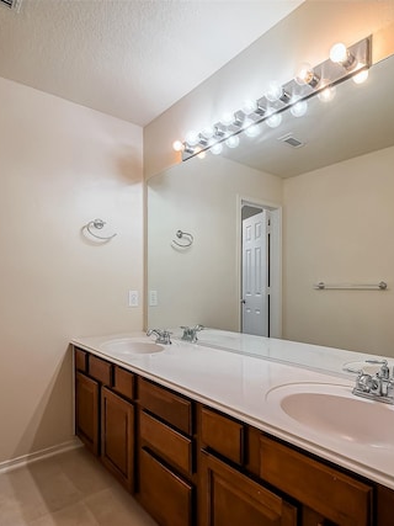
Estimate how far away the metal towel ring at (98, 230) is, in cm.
238.7
